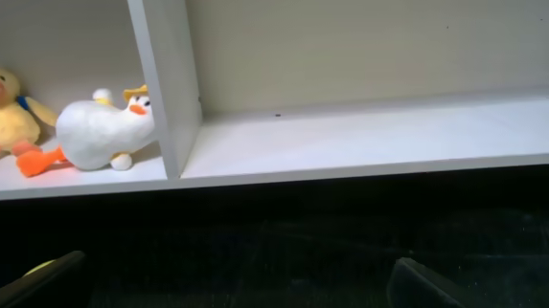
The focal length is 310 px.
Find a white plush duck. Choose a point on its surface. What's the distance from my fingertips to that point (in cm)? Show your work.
Where the fingertips would meet: pixel (241, 260), depth ≈ 9.9 cm
White plush duck: pixel (104, 132), depth ≈ 32.3 cm
Ahead = object depth − fingertip depth = 32.3 − 9.9 = 22.4 cm
Right of the fingertips ≈ -14.0 cm
Down from the fingertips ≈ -6.3 cm
Total distance = √(ahead² + right² + down²) = √(22.4² + (-14.0)² + (-6.3)²) = 27.2 cm
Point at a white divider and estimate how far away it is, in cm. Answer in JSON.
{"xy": [158, 11], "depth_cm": 29.0}
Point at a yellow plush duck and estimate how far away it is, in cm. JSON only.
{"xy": [3, 117], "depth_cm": 39.4}
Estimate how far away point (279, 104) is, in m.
0.476
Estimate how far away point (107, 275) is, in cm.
33.2
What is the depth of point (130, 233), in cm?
38.9
